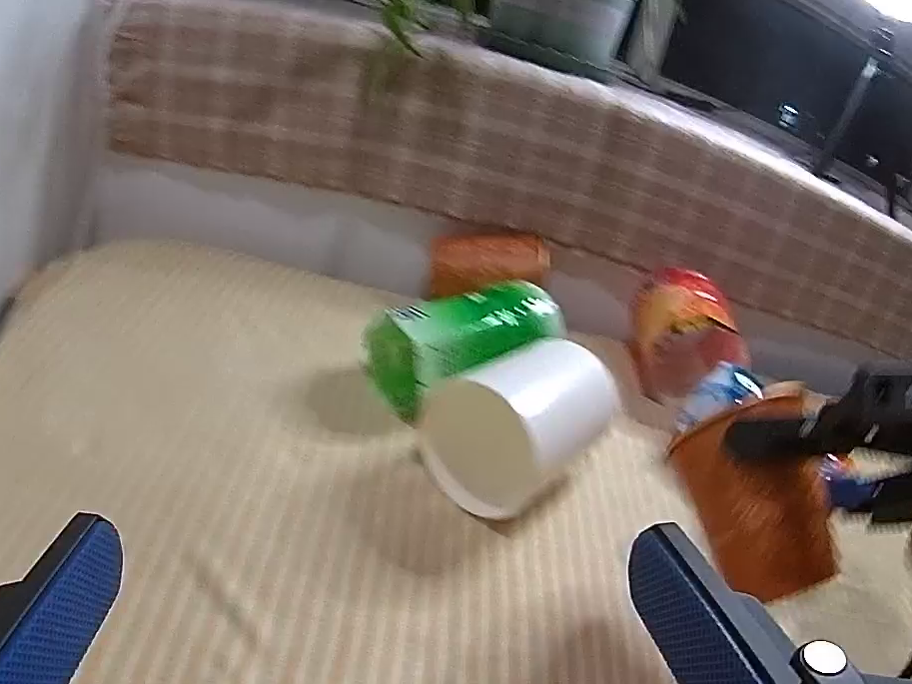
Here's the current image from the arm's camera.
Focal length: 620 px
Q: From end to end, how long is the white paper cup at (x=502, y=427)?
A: The estimated length of the white paper cup at (x=502, y=427) is 11.0 centimetres.
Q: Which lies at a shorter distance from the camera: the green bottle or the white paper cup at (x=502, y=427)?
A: The nearer to the camera, of the green bottle and the white paper cup at (x=502, y=427), is the white paper cup.
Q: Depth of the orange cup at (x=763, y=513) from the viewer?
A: The orange cup at (x=763, y=513) lies at roughly 20.7 centimetres from the camera.
